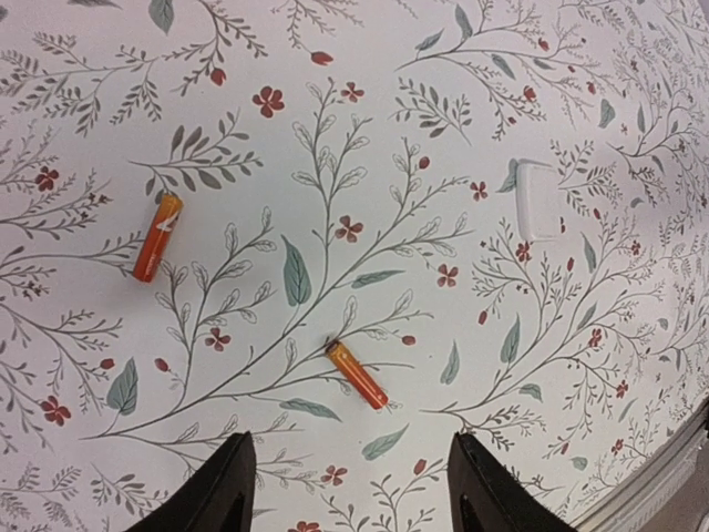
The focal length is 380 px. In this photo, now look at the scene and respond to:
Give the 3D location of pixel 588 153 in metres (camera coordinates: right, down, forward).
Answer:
(0.180, -0.080, 0.239)

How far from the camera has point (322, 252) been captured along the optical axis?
191 millimetres

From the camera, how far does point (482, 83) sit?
0.214 m

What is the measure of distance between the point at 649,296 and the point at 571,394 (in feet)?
0.410

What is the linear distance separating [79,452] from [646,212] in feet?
1.487

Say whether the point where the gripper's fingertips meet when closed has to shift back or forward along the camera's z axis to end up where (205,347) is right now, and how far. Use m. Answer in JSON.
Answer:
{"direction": "forward", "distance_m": 0.084}

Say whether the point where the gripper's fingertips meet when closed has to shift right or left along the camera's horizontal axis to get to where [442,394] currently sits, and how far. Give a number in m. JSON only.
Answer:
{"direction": "right", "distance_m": 0.054}

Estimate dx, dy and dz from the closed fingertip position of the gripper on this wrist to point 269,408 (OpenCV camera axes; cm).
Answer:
(-4.3, 2.5, 9.2)

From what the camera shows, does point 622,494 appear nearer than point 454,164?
No

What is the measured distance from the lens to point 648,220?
0.262m

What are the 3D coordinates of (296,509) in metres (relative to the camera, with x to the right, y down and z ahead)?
(-0.032, 0.148, 0.189)

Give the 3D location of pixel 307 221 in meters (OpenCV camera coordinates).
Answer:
(-0.022, -0.020, 0.188)

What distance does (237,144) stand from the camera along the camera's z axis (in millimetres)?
178

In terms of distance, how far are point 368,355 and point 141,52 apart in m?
0.208

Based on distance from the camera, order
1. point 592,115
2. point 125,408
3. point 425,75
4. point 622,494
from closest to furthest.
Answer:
1. point 125,408
2. point 425,75
3. point 592,115
4. point 622,494

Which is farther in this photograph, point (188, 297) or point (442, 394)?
point (442, 394)

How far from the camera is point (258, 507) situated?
0.183 m

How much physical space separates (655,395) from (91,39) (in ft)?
1.756

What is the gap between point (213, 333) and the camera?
0.582 ft

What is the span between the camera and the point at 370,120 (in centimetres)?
19.5

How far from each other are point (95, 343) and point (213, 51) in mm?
165

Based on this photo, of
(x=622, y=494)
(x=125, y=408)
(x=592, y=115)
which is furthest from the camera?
(x=622, y=494)

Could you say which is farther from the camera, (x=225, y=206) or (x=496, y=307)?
(x=496, y=307)

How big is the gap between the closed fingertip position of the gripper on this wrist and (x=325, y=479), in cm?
12.6

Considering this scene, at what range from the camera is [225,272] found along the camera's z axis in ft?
0.585

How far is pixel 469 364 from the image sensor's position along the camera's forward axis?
0.214m

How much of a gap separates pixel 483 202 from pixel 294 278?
0.390 ft
